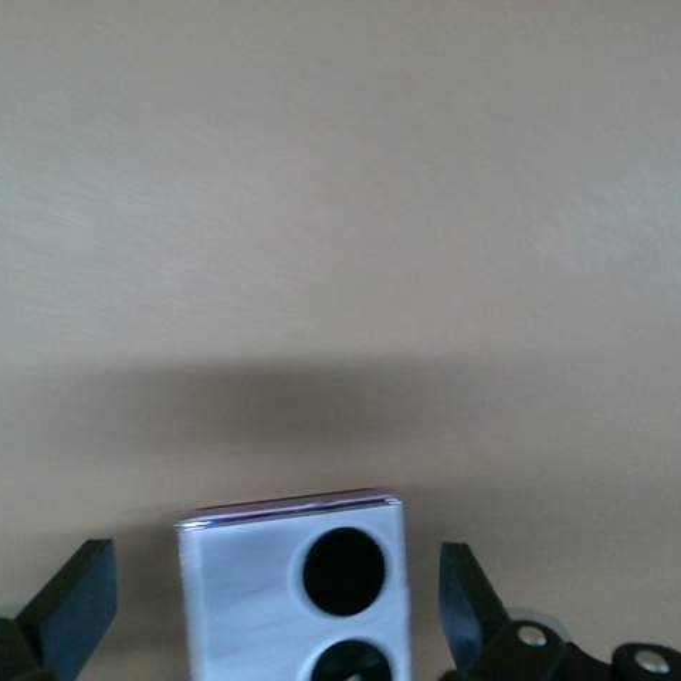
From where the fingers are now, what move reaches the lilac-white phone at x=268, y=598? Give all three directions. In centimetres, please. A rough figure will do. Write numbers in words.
Left: zero centimetres, down: two centimetres, forward: one centimetre
